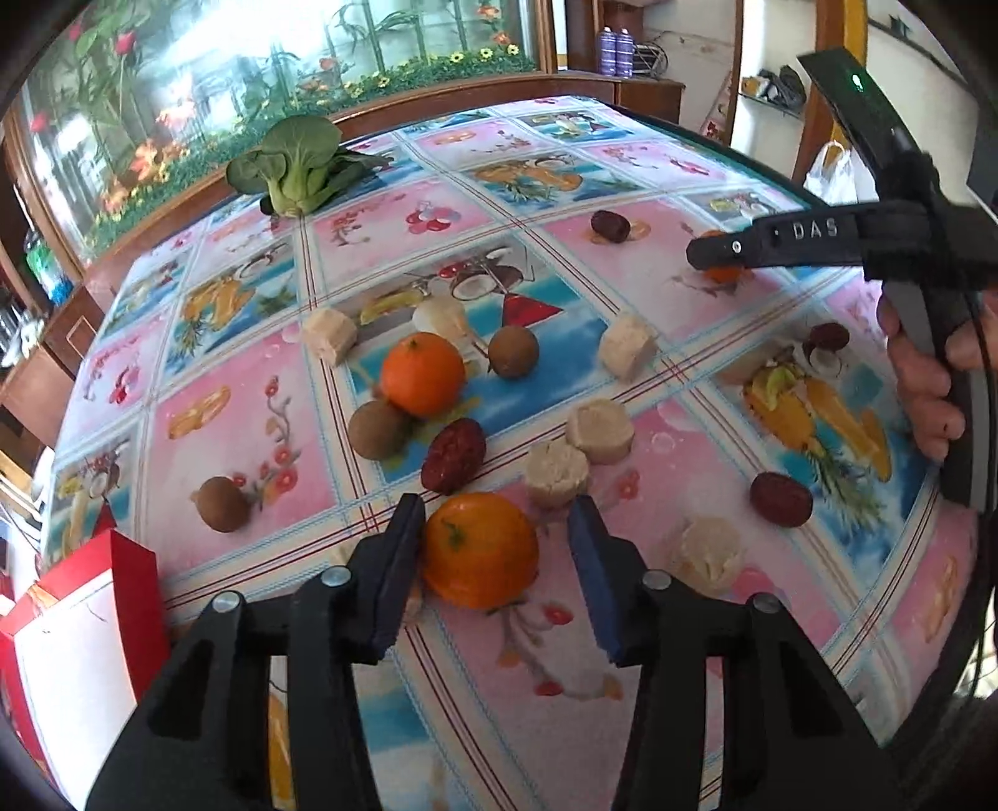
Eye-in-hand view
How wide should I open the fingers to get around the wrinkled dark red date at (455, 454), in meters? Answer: About 0.018 m.
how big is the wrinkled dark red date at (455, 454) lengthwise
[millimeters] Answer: I'd put the wrinkled dark red date at (455, 454) at 29 mm.
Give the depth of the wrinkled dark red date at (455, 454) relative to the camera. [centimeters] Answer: It's 13.0 cm away.
